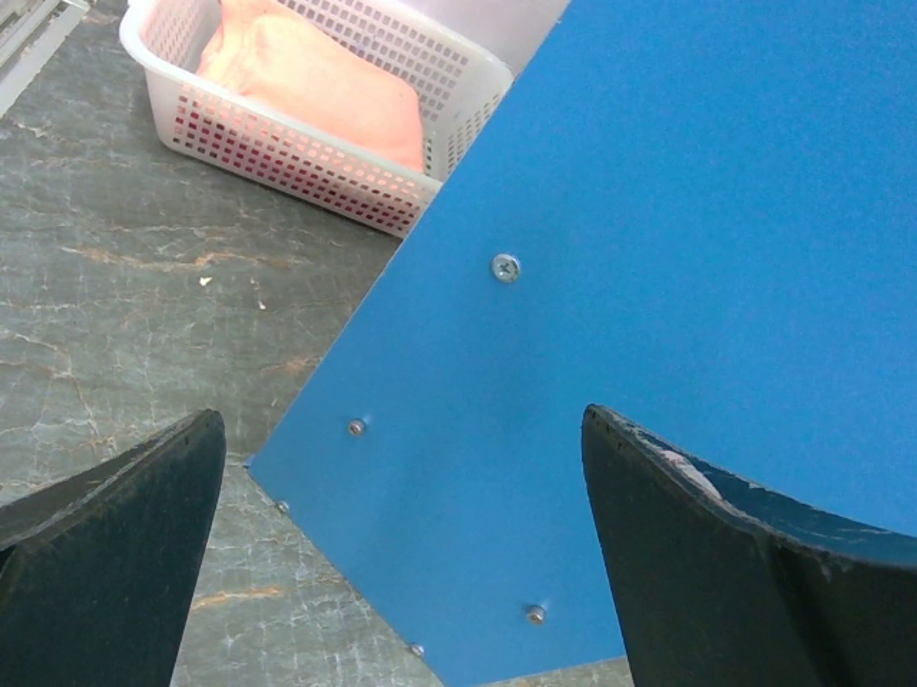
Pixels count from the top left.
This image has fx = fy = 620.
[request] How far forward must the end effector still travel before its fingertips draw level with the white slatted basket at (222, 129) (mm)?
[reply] 373
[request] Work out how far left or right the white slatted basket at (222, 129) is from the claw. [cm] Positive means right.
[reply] -14.5
